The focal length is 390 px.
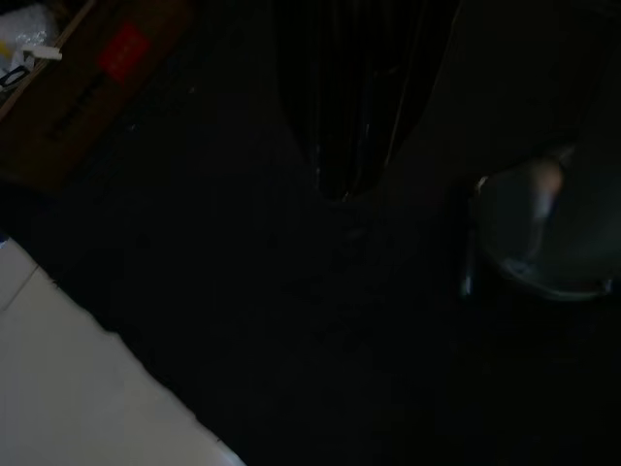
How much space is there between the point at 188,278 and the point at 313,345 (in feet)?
0.71

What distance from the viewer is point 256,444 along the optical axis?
0.53 m

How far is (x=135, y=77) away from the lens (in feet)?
1.99

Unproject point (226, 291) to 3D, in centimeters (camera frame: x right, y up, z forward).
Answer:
(-12.5, -7.7, 56.8)

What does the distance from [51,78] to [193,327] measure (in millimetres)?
391

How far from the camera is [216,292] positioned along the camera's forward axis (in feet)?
1.87

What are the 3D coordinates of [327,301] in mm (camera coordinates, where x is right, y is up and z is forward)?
(23, -86, 534)

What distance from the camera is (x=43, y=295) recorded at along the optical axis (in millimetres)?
632

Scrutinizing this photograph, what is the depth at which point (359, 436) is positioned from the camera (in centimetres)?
50.8

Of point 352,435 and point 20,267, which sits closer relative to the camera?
point 352,435

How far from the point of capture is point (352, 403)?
51.4 centimetres

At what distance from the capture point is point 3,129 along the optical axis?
0.50m

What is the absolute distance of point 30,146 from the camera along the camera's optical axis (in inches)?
21.41

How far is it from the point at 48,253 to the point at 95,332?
0.15 metres

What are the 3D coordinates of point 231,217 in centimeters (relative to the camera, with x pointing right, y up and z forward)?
(-12.0, 3.3, 58.3)

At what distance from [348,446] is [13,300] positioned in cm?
59.3

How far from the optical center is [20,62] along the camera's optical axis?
19.80 inches

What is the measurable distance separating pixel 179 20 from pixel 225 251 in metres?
0.38

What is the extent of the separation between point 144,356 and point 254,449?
0.22 m
